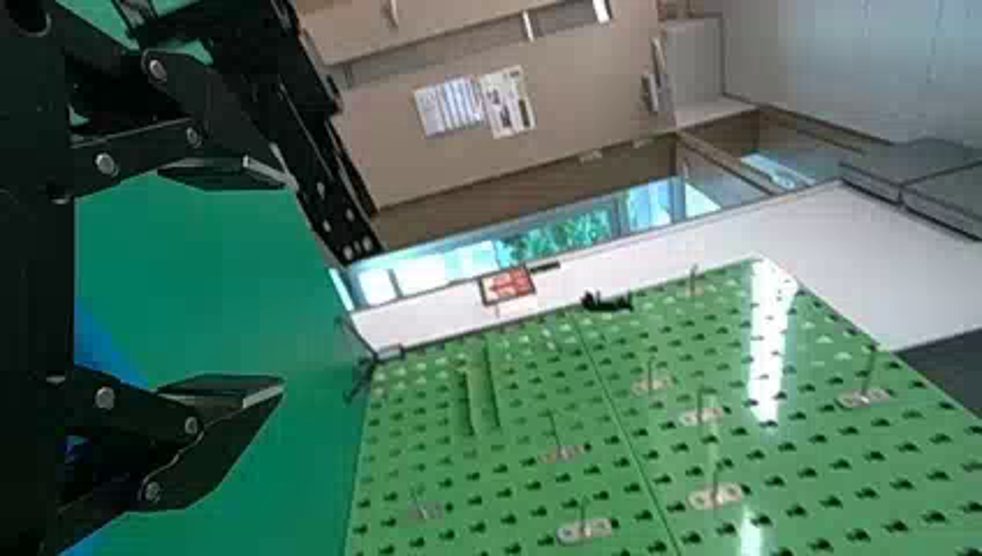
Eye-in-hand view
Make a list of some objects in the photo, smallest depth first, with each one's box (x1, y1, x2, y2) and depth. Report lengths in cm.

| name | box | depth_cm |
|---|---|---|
| green perforated board | [347, 259, 982, 556] | 85.3 |
| black clip | [581, 292, 635, 313] | 105.6 |
| gray box | [841, 139, 982, 202] | 147.2 |
| white paper sheet | [415, 76, 484, 137] | 237.9 |
| white paper sheet | [479, 65, 535, 139] | 240.7 |

